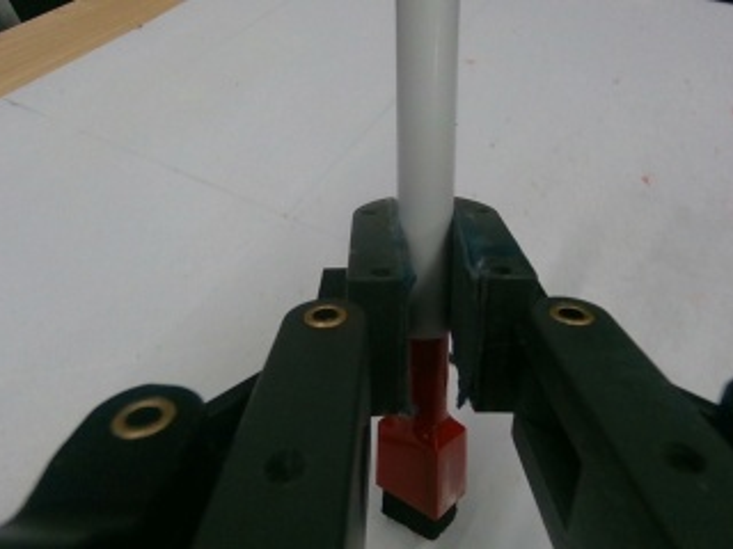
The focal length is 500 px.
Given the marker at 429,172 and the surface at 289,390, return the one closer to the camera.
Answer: surface at 289,390
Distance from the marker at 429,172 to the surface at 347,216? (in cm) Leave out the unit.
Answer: 9.3
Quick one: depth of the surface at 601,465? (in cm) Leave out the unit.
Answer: 5.4
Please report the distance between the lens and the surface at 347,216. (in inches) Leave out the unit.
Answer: 7.1
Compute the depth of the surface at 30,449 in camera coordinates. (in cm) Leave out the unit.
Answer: 12.9
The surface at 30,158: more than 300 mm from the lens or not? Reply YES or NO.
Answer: NO
